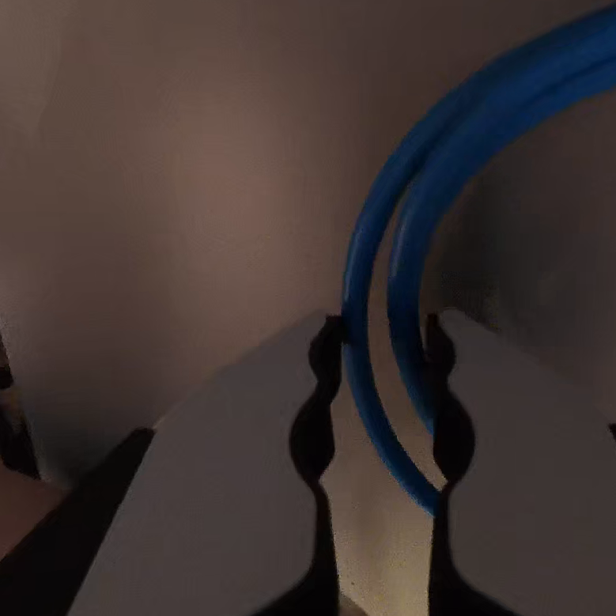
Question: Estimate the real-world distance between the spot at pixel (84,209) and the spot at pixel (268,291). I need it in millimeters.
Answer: 76 mm.

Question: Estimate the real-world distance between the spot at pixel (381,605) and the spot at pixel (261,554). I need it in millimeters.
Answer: 152 mm.

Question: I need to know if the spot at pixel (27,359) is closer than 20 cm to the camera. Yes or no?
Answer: No.

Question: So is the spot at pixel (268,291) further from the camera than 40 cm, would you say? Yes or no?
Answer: No.

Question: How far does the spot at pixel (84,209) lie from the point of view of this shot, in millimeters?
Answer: 220 mm.

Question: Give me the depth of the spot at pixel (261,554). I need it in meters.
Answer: 0.075 m.

